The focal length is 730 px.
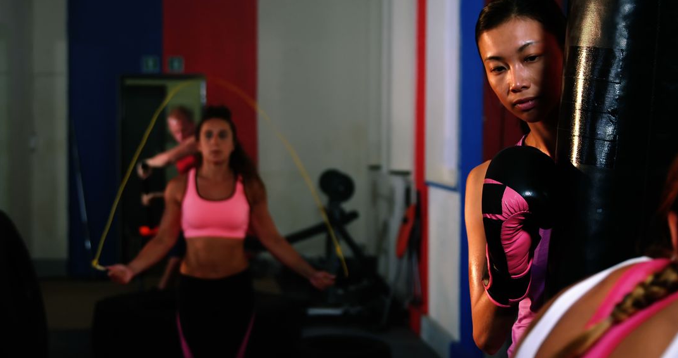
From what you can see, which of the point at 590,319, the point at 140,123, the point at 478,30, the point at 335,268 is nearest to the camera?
the point at 590,319

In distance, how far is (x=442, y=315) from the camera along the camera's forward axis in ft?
14.8

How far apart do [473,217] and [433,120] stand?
10.9 ft

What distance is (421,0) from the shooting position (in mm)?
5046

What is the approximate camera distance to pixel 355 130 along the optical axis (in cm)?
731

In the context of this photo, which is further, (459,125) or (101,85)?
(101,85)

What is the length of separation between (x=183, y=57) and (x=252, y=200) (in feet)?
13.8

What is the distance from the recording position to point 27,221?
6.88 meters

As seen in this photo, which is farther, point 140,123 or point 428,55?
point 140,123

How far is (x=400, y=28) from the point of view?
626cm

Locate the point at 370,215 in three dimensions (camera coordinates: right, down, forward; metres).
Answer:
(0.31, 0.36, 7.29)

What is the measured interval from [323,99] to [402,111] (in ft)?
4.55

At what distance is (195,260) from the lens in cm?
299

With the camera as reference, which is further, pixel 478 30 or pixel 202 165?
pixel 202 165

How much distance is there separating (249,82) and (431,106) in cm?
291

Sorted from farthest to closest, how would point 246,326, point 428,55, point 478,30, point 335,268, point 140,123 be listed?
point 140,123 → point 335,268 → point 428,55 → point 246,326 → point 478,30

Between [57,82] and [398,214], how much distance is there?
348 centimetres

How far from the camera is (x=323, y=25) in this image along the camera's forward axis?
285 inches

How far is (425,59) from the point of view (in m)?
4.94

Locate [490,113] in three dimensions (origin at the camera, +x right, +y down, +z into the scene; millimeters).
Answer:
(676, -290, 3263)

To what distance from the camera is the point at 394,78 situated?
20.9ft

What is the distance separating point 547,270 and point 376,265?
566cm

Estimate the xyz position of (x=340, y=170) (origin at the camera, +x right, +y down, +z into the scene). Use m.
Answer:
(0.02, -0.08, 7.25)
